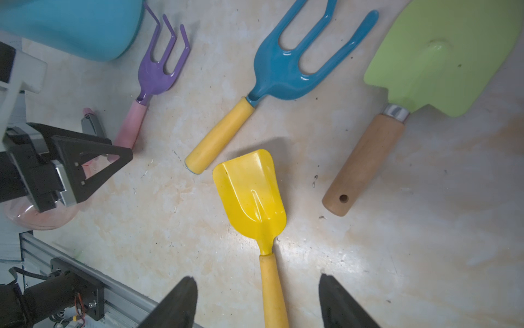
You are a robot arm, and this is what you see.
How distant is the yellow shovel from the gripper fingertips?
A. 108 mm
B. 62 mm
A
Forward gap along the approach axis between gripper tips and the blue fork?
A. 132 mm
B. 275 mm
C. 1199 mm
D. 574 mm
A
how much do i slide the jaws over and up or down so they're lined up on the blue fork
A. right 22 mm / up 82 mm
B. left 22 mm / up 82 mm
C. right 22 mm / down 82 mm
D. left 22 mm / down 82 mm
A
